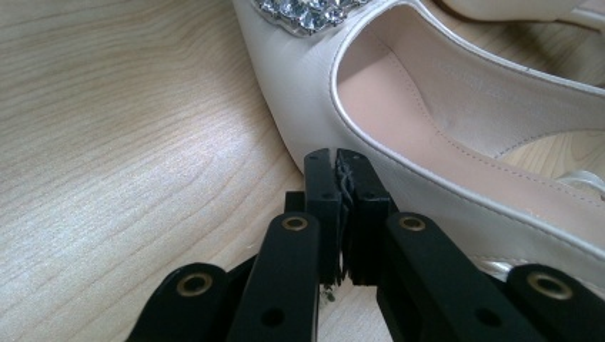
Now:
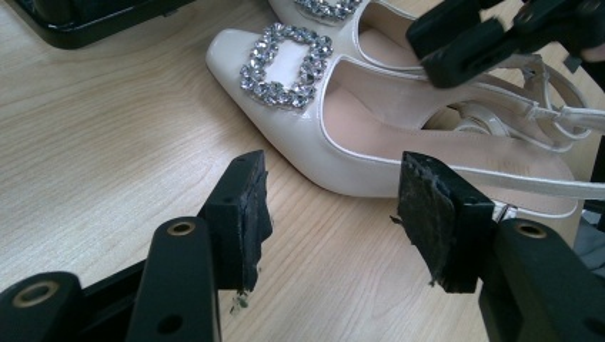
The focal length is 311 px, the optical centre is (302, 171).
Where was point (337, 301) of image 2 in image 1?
out of view
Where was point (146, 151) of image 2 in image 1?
[115, 133]
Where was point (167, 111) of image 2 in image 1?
[153, 75]
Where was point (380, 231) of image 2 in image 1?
hidden
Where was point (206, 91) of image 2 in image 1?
[212, 49]
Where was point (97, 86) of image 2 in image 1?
[50, 31]
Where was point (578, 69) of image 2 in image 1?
out of view
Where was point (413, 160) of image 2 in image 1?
on the gripper
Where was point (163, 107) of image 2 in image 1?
[147, 68]
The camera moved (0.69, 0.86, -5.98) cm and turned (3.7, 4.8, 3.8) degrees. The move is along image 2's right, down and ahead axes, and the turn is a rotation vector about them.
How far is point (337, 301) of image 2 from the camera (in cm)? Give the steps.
Match in image 1: out of view, so can't triangulate
Depth by eye ≈ 17.7 cm
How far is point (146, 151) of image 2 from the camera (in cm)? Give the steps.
Match in image 1: (115, 133)
Lens distortion: small
Without the rotation = (115, 133) rotated by (-3.7, -4.8, -3.8) degrees = (77, 166)
Disparity in x = 77 − 146 = -69 px
Pixels from centre = 77 − 302 = -225 px
Depth = (focal length × move right − pixels from centre × move ahead) / disparity = (311 × 0.69 − (-225) × (-5.98)) / (-69) = (214.59 − 1345.5) / (-69) = -1130.91 / (-69) = 16.4 cm
